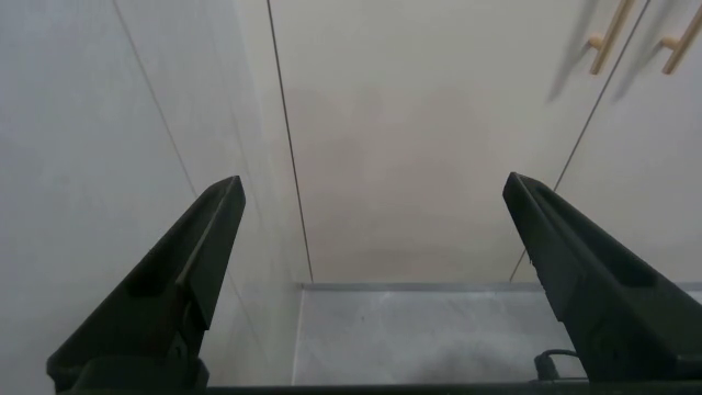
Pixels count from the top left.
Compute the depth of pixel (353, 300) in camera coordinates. ~0.802 meters
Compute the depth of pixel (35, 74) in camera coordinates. ~0.127 meters
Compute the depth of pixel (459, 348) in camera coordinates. ~0.726 meters
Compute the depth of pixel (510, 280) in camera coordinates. ~0.737 meters
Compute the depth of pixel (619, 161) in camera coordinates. ~0.508 meters
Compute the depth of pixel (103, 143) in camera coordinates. ~0.163 meters
